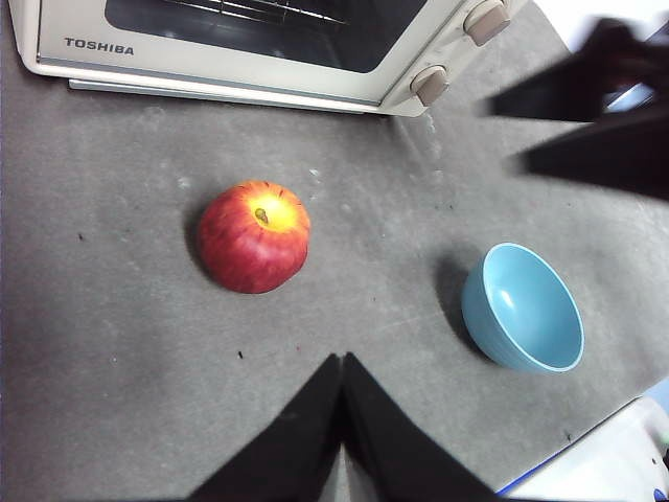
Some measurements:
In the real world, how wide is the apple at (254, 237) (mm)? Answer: 78mm.
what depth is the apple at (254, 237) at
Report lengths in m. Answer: 0.294m.
